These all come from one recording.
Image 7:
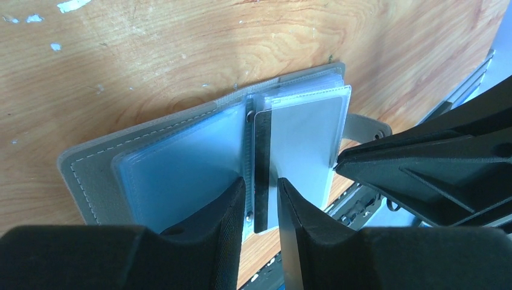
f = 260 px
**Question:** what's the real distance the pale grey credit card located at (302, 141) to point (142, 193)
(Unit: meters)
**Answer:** 0.087 m

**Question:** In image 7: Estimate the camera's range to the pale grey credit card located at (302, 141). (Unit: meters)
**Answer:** 0.149 m

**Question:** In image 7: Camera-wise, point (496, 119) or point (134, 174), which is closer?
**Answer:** point (134, 174)

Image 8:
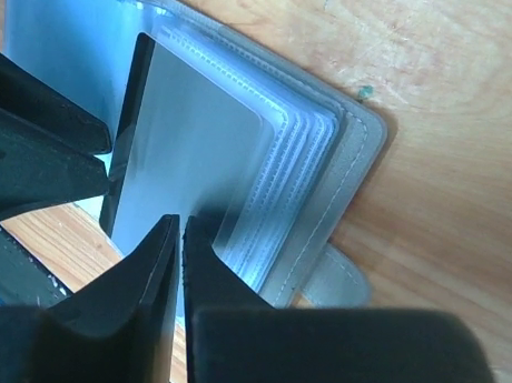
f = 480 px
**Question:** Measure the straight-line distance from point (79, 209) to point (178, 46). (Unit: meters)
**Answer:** 0.119 m

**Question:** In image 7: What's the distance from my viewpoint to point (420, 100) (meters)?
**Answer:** 0.317 m

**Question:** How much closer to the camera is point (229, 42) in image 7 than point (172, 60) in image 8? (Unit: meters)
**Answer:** 0.028 m

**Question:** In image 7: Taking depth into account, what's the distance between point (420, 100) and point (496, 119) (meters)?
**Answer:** 0.196 m

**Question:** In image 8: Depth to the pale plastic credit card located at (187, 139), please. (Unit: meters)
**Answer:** 0.144 m

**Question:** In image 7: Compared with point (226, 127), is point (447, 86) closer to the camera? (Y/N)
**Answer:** N

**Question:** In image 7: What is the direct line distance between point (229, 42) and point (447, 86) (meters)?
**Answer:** 0.397 m

